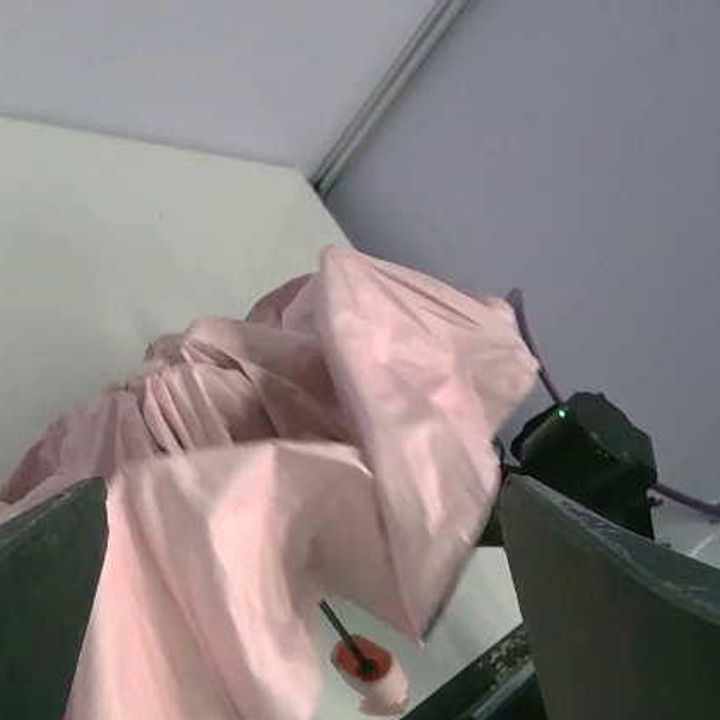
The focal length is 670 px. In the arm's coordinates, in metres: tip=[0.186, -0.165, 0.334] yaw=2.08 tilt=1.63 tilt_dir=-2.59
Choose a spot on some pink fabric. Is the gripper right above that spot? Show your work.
Pink fabric: at (293, 454)
Where the gripper would land: (113, 665)
Offset right in the picture ≈ 0.047 m
Offset up in the picture ≈ 0.087 m
Picture right, in the arm's axes = (cos(yaw), sin(yaw)) = (cos(2.08), sin(2.08)) = (-0.487, 0.873)
Picture up, in the arm's axes = (-sin(yaw), cos(yaw)) = (-0.873, -0.487)
Move = offset right × picture right + offset up × picture up = 0.047 × (-0.487, 0.873) + 0.087 × (-0.873, -0.487) = (-0.099, -0.001) m
Target = tip + move = (0.186, -0.165) + (-0.099, -0.001) = (0.087, -0.166) m
Distance to move = √((-0.099)² + (-0.001)²) = 0.099 m
Lined up (within 0.02 m)? 0.099 ≥ 0.02, so no
